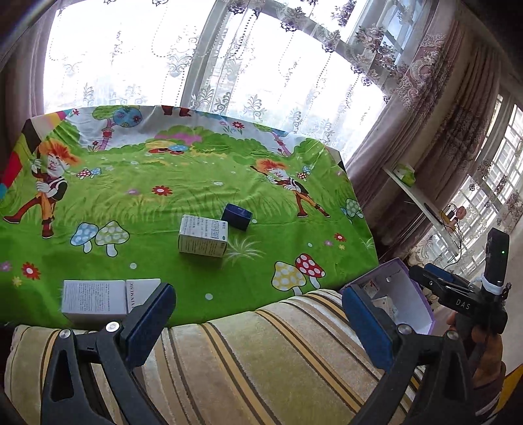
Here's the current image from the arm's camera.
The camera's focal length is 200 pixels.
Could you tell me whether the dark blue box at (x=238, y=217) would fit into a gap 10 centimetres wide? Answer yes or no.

yes

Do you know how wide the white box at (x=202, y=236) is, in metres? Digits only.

0.068

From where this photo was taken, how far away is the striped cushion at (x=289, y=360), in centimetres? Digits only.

14.8

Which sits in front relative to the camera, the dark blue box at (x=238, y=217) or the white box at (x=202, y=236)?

white box

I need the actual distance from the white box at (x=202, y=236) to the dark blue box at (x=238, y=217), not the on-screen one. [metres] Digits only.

0.094

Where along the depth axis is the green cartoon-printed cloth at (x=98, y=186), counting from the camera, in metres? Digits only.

0.300

